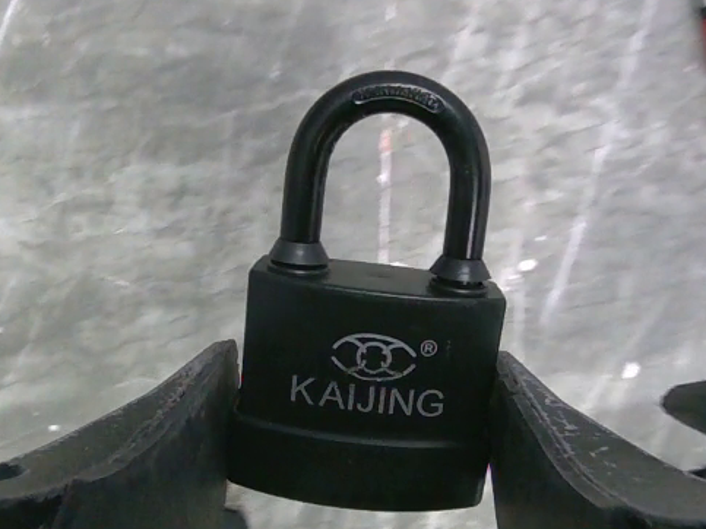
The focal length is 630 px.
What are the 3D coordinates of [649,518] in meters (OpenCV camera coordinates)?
(0.025, 0.021, 0.050)

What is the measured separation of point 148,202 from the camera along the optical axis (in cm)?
21.9

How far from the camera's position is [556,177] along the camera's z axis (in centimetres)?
31.3

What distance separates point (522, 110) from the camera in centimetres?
30.0

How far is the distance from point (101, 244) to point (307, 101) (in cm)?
9.2

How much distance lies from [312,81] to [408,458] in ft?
0.548

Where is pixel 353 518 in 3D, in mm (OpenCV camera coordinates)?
(0, 108, 266)

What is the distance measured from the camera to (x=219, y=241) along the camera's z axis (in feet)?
0.760

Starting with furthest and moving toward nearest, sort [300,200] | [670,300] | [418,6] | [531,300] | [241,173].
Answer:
[670,300] → [531,300] → [418,6] → [241,173] → [300,200]

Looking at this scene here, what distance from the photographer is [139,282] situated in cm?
21.9

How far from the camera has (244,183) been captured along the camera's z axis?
0.235 metres

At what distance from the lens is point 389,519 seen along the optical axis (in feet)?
0.903

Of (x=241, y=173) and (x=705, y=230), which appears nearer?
(x=241, y=173)

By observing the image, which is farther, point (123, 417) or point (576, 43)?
point (576, 43)

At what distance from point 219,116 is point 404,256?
94 millimetres

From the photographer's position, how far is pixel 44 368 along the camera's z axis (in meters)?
0.206

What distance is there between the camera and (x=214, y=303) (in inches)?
9.12

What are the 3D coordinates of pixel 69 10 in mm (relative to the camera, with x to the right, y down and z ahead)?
(-88, -79, 204)

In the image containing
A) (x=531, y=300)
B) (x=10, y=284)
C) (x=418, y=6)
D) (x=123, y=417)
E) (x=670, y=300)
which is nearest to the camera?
(x=123, y=417)

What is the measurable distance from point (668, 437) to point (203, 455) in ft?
1.168

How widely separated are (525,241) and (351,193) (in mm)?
100

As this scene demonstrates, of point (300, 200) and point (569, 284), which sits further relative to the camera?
point (569, 284)
